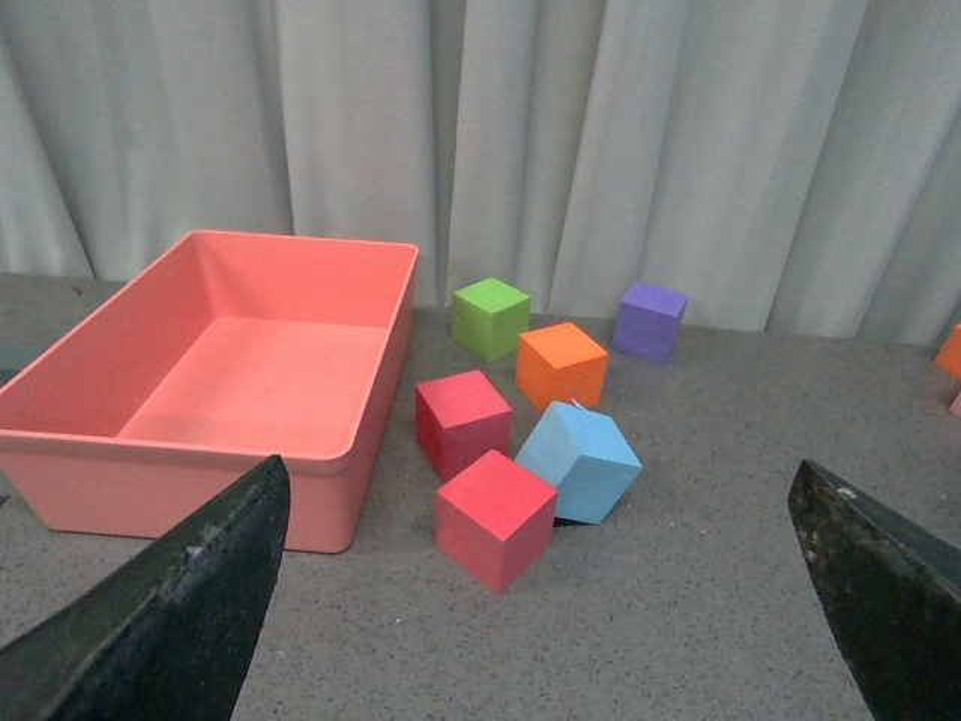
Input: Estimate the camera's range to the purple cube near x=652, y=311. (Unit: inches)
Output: 24.6 inches.
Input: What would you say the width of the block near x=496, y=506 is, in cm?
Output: 8.3 centimetres.
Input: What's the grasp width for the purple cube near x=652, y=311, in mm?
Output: 65 millimetres.
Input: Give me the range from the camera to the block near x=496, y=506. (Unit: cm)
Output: 39.2 centimetres.
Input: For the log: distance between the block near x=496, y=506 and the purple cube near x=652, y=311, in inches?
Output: 12.8 inches.
